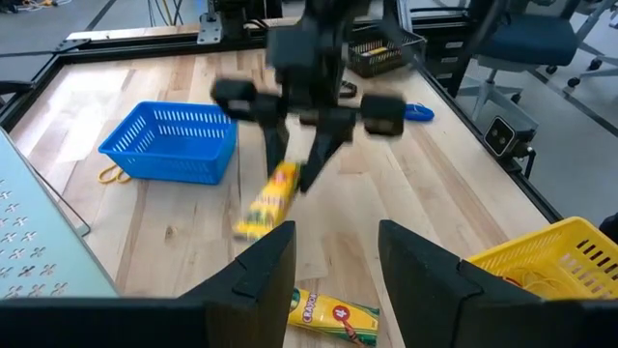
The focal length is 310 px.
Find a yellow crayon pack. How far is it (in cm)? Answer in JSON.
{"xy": [271, 209], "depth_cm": 25.3}
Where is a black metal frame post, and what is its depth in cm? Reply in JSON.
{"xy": [168, 44], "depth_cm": 67.5}
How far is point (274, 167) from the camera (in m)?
0.288
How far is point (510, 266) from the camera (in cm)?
30.3
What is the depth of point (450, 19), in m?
0.760
